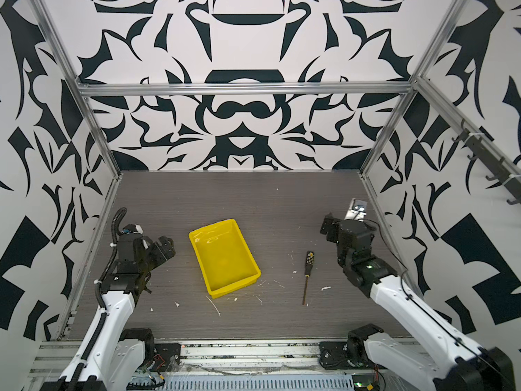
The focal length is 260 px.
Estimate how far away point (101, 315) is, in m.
0.501
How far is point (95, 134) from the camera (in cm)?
109.1
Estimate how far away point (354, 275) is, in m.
0.590
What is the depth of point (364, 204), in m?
0.681
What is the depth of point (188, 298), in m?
0.872
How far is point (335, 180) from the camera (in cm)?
125.8
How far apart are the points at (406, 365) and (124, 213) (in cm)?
70.2
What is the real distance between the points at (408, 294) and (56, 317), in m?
1.000
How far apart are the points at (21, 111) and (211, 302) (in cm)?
78.0
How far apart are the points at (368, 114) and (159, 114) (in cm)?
83.9
